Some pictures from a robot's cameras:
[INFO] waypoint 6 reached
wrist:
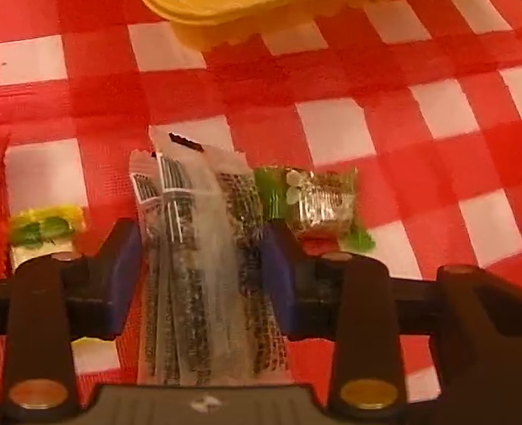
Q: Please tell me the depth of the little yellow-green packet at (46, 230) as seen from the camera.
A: 0.173 metres from the camera.
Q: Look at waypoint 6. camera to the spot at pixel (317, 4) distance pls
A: That's 0.216 metres.
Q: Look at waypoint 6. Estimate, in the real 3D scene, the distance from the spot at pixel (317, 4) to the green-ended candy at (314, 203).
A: That's roughly 0.084 metres.
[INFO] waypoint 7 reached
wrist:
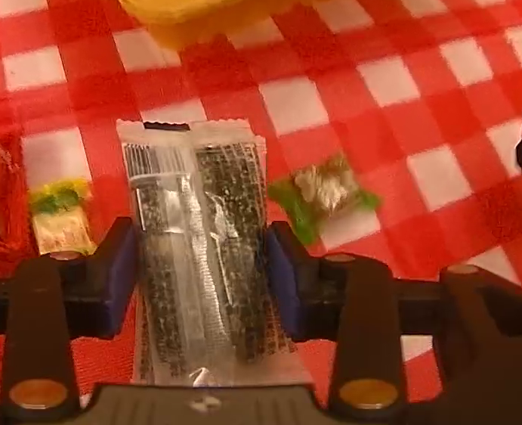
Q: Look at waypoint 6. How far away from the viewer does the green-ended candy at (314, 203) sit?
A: 0.192 metres, roughly.
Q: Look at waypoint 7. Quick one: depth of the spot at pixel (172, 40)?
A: 0.250 metres or so.
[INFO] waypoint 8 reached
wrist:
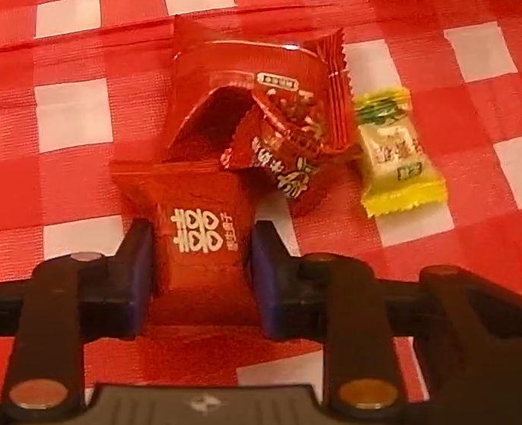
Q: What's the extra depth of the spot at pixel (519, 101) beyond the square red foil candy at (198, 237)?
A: Looks like 0.063 metres.
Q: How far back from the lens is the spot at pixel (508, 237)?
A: It's 0.191 metres away.
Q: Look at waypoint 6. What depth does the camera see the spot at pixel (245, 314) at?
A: Roughly 0.148 metres from the viewpoint.
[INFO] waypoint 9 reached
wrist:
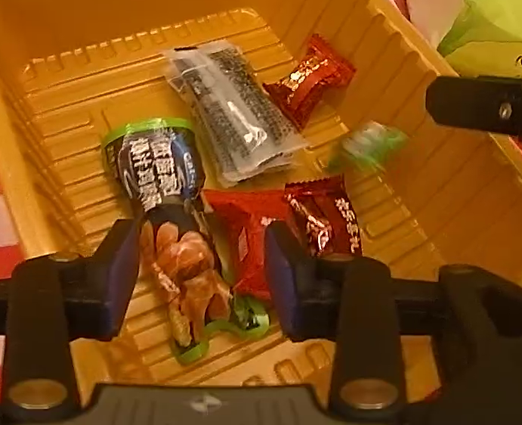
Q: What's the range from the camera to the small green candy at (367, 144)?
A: Around 0.278 metres.
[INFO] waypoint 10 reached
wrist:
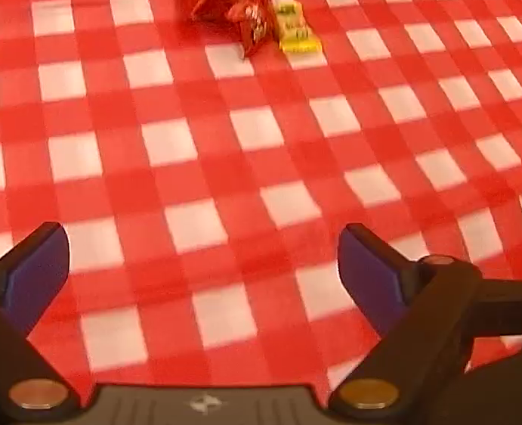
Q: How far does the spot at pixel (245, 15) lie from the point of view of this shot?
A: It's 0.351 metres away.
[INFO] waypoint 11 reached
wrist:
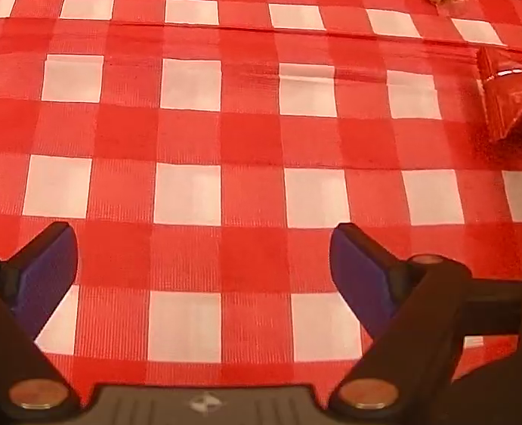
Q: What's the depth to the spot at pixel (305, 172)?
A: I'd say 0.250 metres.
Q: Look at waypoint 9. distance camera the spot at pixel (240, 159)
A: Roughly 0.271 metres from the viewpoint.
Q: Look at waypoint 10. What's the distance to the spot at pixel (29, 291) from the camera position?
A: It's 0.109 metres away.
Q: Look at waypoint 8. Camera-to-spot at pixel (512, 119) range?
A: The depth is 0.208 metres.
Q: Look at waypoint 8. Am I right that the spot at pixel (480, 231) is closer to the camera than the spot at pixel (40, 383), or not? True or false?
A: False
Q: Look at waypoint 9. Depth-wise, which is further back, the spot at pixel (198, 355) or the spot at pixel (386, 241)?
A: Probably the spot at pixel (386, 241).
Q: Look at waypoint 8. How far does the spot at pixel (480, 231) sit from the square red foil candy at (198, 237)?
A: Around 0.104 metres, point to point.
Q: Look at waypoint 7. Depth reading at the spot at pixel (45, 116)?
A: 0.230 metres from the camera.
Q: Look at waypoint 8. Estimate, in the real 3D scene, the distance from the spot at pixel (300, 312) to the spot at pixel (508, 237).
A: Approximately 0.120 metres.
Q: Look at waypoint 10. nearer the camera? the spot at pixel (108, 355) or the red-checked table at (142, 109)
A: Pretty sure it's the spot at pixel (108, 355).
